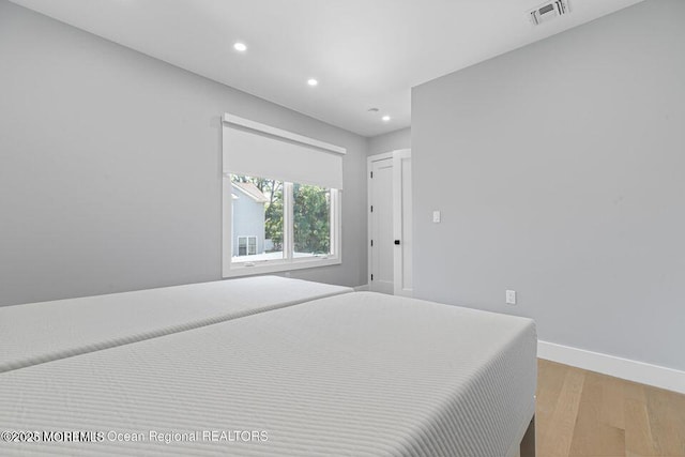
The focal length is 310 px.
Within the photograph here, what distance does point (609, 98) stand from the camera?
2225 mm

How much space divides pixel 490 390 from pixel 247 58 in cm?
301

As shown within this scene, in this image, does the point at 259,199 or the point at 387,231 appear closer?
the point at 259,199

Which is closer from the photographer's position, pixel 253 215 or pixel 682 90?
pixel 682 90

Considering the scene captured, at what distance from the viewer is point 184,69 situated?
292 centimetres

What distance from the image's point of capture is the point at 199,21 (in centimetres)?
229

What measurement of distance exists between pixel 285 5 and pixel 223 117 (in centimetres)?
138

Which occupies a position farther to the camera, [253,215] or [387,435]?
[253,215]

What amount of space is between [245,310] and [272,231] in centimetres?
264

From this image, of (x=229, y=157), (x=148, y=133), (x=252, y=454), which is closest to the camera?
(x=252, y=454)

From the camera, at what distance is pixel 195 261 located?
297 centimetres

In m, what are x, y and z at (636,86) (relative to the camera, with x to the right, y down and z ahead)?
(2.00, -0.97, 2.13)

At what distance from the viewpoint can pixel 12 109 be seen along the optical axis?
2.08 m

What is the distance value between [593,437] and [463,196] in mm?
1945

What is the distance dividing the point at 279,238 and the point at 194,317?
2779mm

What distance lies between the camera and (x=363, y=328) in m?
1.08

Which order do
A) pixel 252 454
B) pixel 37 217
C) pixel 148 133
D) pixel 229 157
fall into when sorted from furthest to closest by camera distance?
pixel 229 157 → pixel 148 133 → pixel 37 217 → pixel 252 454

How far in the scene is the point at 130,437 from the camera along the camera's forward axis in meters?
0.48

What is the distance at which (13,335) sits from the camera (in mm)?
957

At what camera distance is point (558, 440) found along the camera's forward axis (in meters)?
1.50

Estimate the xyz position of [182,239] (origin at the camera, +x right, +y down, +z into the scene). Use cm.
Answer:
(-148, 10, 289)

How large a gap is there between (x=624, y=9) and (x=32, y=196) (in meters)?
4.28

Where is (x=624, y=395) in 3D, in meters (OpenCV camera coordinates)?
(1.73, 1.02, 1.92)
